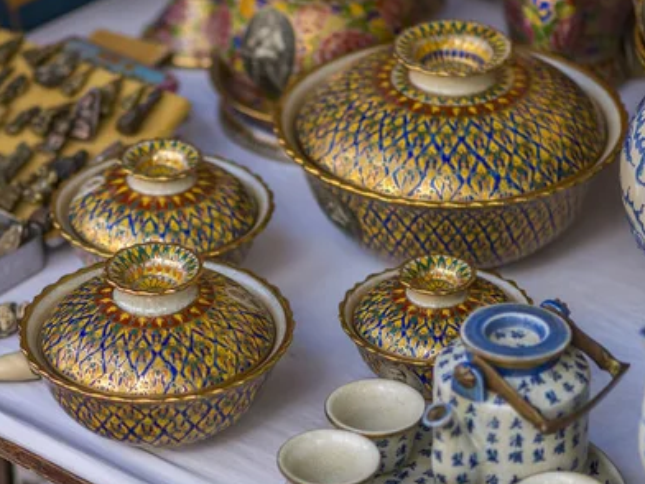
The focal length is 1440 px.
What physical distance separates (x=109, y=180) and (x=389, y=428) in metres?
0.44

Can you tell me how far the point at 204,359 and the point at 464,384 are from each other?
0.25 m

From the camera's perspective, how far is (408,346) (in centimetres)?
125

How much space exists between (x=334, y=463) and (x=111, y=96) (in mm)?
731

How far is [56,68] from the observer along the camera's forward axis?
1.79 metres

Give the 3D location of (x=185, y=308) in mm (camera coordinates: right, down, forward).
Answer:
(-119, 58, 1243)

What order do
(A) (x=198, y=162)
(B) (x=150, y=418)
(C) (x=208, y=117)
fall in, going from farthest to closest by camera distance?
1. (C) (x=208, y=117)
2. (A) (x=198, y=162)
3. (B) (x=150, y=418)

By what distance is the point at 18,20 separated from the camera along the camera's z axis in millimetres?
2054

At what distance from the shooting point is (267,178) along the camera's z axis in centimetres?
170

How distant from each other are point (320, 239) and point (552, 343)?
0.55 m

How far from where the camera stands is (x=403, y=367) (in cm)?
125

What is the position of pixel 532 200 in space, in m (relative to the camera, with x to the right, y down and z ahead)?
(0.20, -0.04, 1.39)

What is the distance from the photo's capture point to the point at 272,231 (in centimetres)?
160

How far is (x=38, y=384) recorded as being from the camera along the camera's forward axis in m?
1.37

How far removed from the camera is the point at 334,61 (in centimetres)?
161

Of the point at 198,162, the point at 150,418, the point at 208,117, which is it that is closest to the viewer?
the point at 150,418

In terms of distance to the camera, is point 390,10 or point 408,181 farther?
point 390,10

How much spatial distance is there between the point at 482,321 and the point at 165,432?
30 cm

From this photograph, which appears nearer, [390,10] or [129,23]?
[390,10]

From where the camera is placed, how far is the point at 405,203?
1.38 metres

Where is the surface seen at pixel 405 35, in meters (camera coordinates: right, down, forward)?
(0.08, -0.21, 1.47)

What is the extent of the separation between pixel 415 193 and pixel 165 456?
35 centimetres
